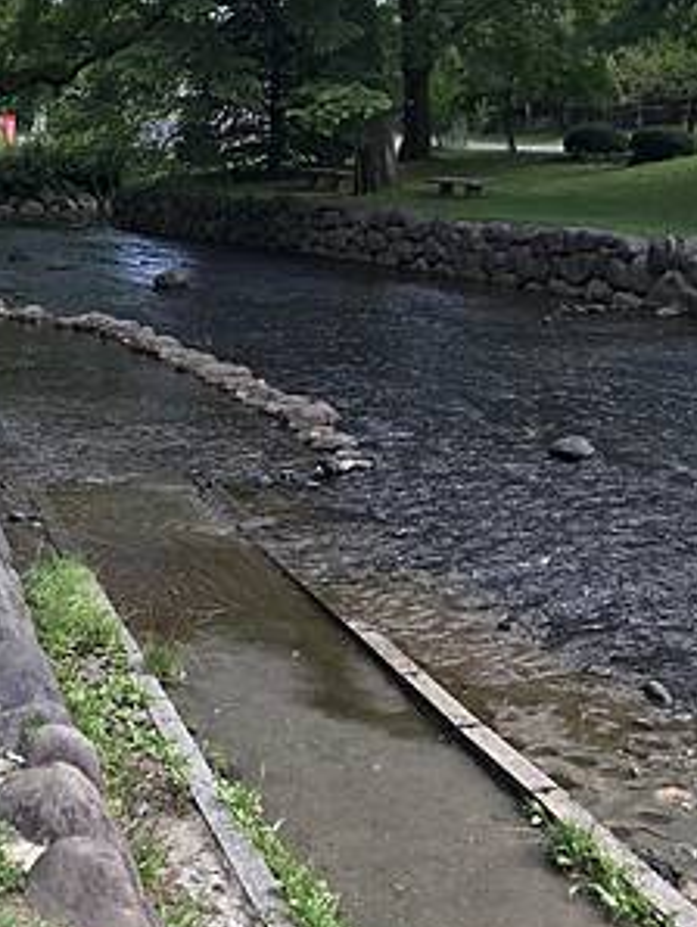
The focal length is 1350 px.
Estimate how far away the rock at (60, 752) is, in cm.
322.9
